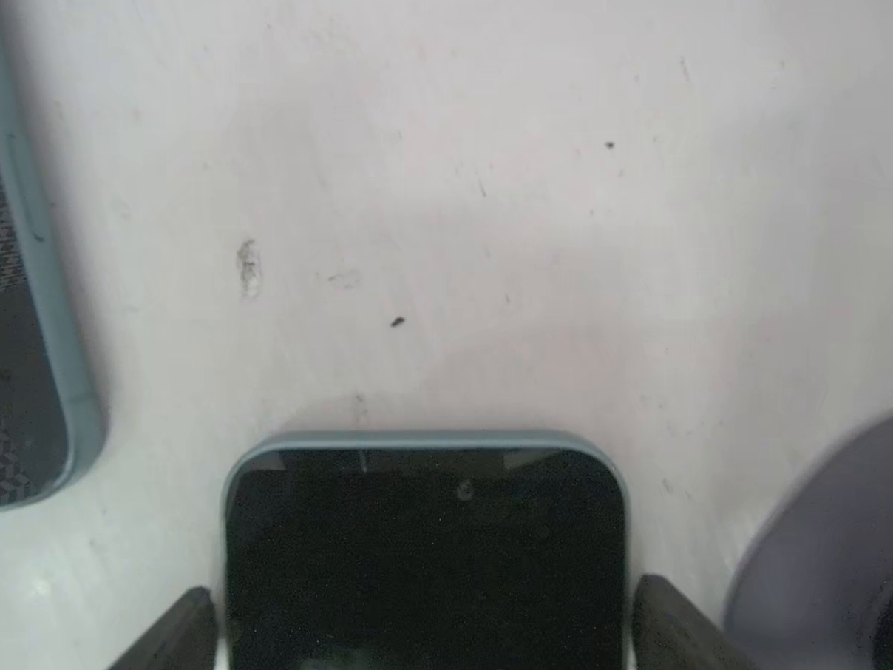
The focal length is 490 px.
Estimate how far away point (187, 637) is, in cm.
7.9
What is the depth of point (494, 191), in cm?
9.2
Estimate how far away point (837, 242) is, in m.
0.093
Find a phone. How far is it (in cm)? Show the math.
Location: (427, 564)
Opposite edges: (225, 594), (627, 594)
Size in the image = 627 - 225 = 402 px
Actual size: about 7.2 cm
Distance = focal length * actual size / size in the image = 490 * 7.2 / 402 = 8.8 cm
